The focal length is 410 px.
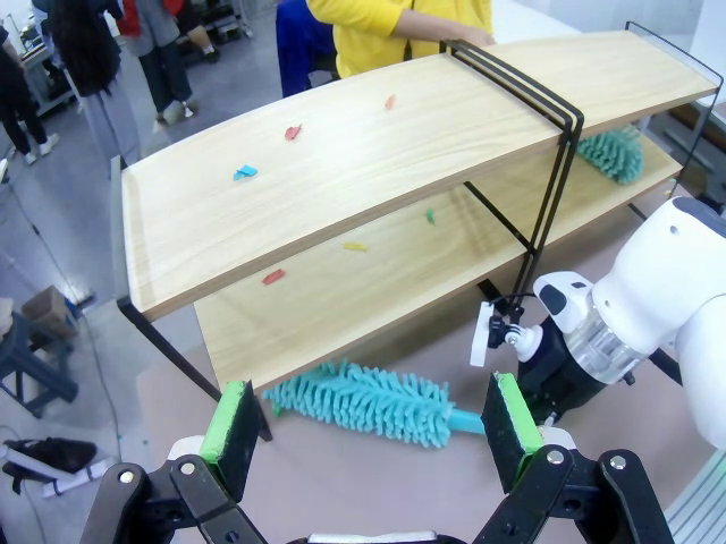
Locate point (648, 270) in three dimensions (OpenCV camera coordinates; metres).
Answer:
(0.230, -0.006, 0.276)

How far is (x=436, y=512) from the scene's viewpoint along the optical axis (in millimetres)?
463

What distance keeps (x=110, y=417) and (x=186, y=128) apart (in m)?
2.153

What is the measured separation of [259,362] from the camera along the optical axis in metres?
0.434

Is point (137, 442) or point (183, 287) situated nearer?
point (183, 287)

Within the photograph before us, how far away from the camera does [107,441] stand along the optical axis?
54.61 inches

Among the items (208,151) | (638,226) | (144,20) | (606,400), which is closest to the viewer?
(208,151)

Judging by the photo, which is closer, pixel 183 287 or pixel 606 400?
pixel 183 287

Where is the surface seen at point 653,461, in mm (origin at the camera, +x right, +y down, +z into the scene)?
(424, 268, 450)

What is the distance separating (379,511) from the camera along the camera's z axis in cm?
47.1

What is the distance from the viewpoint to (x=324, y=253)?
1.687ft

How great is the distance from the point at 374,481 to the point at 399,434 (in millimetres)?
77

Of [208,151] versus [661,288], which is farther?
[208,151]

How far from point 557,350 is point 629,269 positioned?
10.2 centimetres

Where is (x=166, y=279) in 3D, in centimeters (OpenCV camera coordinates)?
(-14.2, 0.1, 27.4)

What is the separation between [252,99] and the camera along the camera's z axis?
9.454 ft

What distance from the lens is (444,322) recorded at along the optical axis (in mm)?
622

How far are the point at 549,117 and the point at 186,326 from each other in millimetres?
1505

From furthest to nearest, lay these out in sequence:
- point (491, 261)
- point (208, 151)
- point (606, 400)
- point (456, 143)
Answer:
point (606, 400) > point (491, 261) > point (208, 151) > point (456, 143)

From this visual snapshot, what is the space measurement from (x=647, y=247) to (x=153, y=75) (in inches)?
122.88

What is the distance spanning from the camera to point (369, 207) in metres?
0.298

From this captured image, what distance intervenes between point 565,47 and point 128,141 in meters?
2.631

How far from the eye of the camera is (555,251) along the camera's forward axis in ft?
2.226
